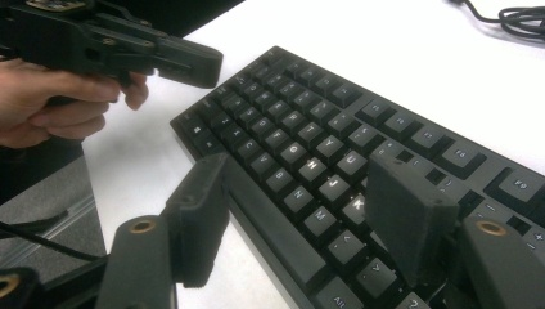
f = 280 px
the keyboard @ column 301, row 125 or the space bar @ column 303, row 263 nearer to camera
That would be the space bar.

